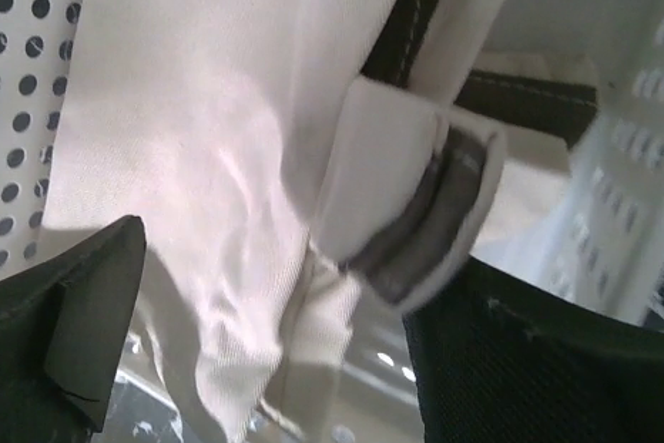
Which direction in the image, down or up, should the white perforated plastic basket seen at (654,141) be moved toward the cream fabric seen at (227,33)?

Up.

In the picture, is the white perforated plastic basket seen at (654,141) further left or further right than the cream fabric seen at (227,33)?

Right.

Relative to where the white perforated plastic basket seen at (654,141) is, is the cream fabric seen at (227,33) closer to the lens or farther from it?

Farther.

